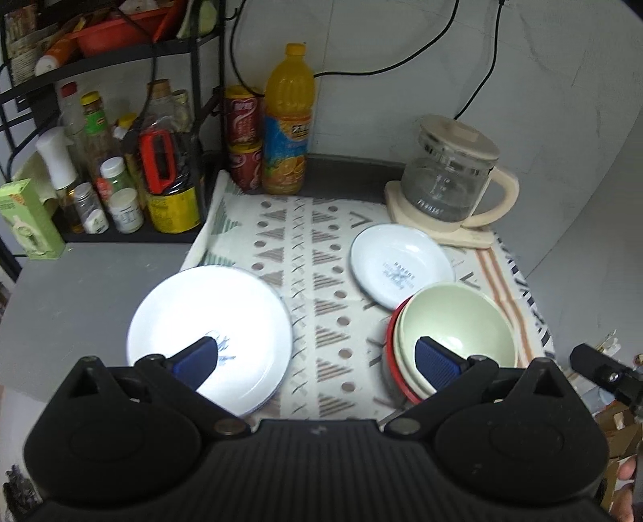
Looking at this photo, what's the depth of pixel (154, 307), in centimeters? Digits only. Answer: 34.3
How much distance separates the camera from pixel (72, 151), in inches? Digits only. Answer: 14.0
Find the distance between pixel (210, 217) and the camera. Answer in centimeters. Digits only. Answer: 43.0
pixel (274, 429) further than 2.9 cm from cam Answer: yep
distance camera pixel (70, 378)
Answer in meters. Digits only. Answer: 0.065
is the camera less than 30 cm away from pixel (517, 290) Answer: nope
